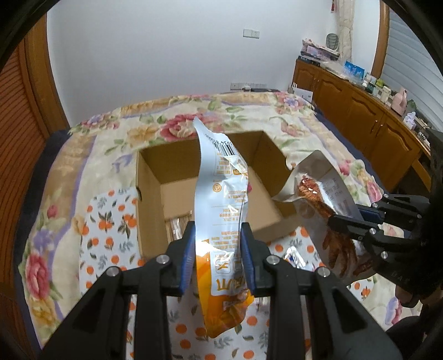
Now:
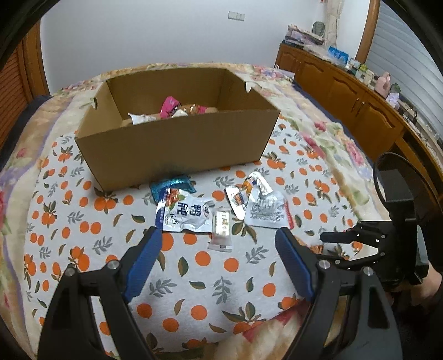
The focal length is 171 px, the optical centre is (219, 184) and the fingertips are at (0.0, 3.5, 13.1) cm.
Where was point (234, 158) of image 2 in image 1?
[275, 237]
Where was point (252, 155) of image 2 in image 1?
[288, 229]
